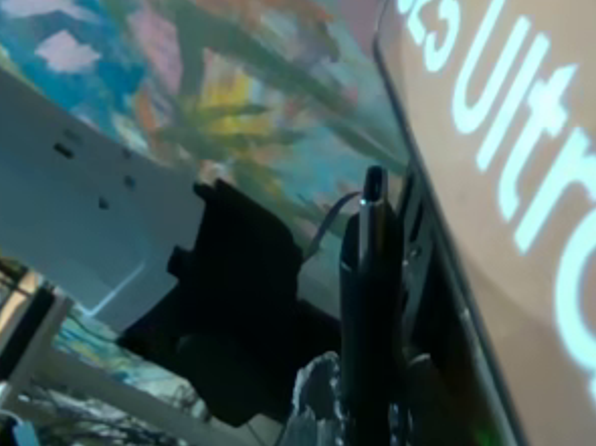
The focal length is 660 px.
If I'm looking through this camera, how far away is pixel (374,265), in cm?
Looks like 8 centimeters.
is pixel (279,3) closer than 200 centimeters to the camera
Yes.
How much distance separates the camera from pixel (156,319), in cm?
Maybe 29 centimeters.
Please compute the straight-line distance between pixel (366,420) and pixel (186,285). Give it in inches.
The distance is about 9 inches.
